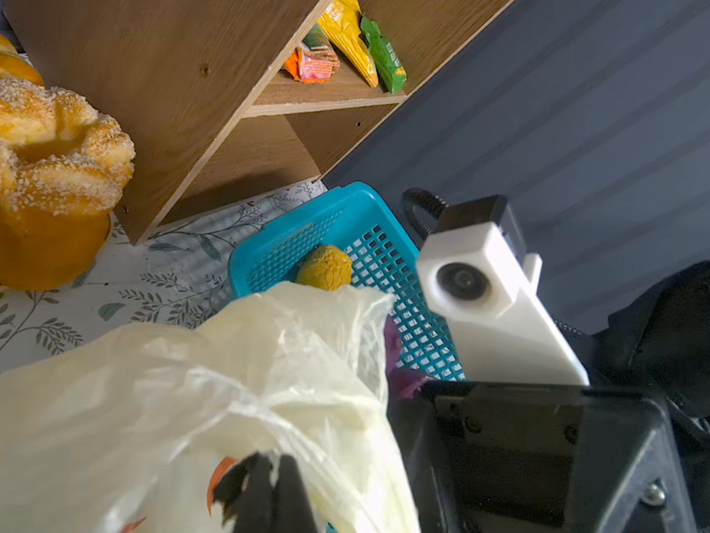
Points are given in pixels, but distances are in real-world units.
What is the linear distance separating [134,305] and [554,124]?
0.525m

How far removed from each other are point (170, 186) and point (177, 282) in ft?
0.320

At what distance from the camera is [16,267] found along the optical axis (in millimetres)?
237

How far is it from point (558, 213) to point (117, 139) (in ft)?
1.784

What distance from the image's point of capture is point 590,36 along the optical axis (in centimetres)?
52.6

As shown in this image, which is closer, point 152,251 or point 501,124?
point 152,251

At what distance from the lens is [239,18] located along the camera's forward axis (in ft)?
0.787

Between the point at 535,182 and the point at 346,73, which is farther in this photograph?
the point at 535,182

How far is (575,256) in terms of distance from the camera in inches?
24.64

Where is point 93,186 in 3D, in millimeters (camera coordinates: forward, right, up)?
(238, -165, 47)

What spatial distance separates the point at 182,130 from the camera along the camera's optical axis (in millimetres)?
286

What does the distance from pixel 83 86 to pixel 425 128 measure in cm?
44.8

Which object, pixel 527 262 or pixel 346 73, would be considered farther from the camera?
pixel 346 73

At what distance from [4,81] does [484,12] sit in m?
0.450

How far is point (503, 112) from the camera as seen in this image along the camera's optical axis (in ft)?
1.920

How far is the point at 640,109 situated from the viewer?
1.772 feet

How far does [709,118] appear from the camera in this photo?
52.6cm

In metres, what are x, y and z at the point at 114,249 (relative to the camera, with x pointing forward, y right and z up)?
(0.335, -0.209, 0.013)

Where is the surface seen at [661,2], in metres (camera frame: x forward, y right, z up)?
(0.497, 0.309, 0.259)

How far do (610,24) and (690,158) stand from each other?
0.164 meters

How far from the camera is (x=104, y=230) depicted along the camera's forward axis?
0.283 meters

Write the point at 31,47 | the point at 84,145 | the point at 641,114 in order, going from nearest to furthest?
1. the point at 84,145
2. the point at 31,47
3. the point at 641,114

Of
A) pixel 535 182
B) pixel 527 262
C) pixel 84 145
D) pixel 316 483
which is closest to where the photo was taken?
pixel 316 483
